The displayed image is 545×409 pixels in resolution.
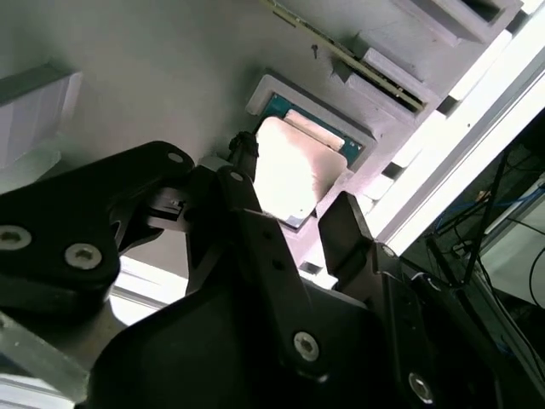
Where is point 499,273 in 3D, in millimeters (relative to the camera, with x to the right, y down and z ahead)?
(803, 251, 1176)

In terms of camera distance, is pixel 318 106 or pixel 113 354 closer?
pixel 113 354

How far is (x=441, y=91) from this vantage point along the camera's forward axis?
5.80 inches

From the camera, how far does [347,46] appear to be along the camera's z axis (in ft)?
0.451

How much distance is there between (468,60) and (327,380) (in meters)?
0.141

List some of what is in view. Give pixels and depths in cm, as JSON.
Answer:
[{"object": "cpu", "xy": [294, 166], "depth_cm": 15.0}]

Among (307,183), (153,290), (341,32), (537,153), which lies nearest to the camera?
(341,32)

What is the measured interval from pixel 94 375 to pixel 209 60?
123 millimetres

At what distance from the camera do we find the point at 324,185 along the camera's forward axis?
6.13 inches

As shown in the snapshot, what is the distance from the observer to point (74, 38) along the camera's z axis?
0.448ft

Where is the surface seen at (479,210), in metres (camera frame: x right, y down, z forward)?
(0.664, 0.029, 1.065)

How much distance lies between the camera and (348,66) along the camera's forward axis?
127 mm

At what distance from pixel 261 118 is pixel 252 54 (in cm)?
2.6

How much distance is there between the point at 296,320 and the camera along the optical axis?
0.070m

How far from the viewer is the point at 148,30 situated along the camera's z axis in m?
0.135

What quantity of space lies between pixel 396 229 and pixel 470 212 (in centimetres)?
104.5

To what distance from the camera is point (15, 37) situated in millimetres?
137

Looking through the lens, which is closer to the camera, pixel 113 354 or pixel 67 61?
pixel 113 354
